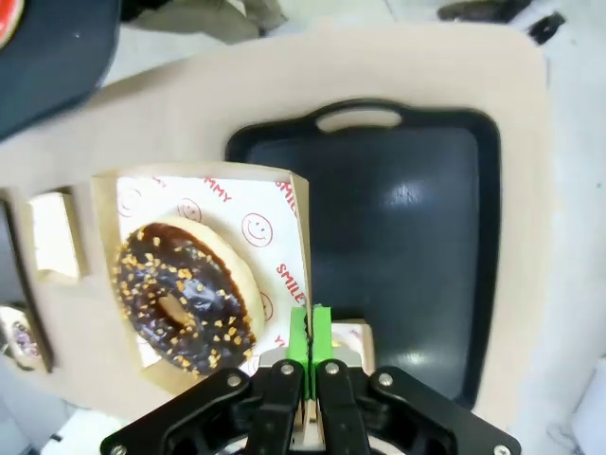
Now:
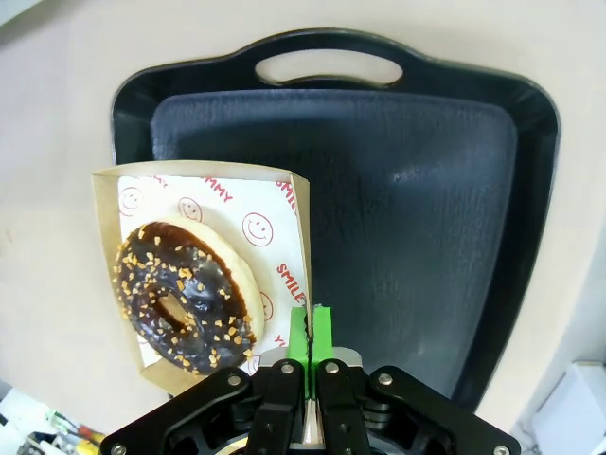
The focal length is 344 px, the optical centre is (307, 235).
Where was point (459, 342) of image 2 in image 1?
[465, 291]
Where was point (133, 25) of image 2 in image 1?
[226, 97]
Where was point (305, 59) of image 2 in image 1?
[343, 116]
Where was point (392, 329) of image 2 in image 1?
[417, 285]
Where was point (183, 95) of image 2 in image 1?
[268, 143]
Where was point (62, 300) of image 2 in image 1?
hidden
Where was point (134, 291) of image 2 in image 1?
moved
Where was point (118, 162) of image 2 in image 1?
hidden
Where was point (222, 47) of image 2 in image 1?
[291, 112]
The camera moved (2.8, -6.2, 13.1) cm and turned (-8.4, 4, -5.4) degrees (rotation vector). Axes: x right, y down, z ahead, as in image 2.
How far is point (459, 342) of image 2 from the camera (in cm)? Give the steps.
In image 1: (465, 291)
Lens distortion: too large to triangulate
Estimated depth ≈ 25.1 cm
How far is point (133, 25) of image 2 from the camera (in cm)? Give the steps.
In image 1: (226, 97)
Lens distortion: too large to triangulate
Estimated depth ≈ 19.3 cm
